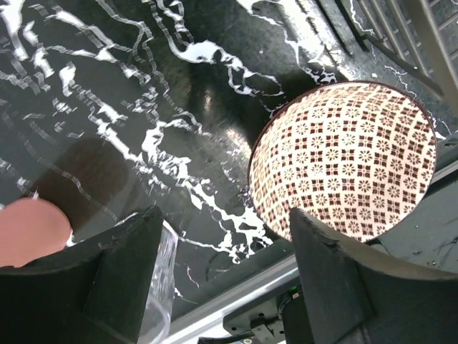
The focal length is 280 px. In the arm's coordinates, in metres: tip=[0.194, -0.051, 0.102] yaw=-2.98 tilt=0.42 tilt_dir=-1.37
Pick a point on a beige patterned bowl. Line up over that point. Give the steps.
Beige patterned bowl: at (346, 154)
Going straight down, the gripper lands at: (229, 149)
Error right in the picture ≈ 0.093 m
Error up in the picture ≈ 0.002 m
Picture right, in the arm's axes = (cos(yaw), sin(yaw)) = (cos(-2.98), sin(-2.98)) = (-0.987, -0.161)
Picture up, in the arm's axes = (-sin(yaw), cos(yaw)) = (0.161, -0.987)
Move = error right · picture right + error up · picture up = 0.093 · (-0.987, -0.161) + 0.002 · (0.161, -0.987) = (-0.091, -0.017) m
Goal = tip + move = (0.194, -0.051) + (-0.091, -0.017) = (0.103, -0.068) m
Distance to move = √((-0.091)² + (-0.017)²) = 0.093 m
Already lined up (within 0.02 m)? 0.093 ≥ 0.02, so no
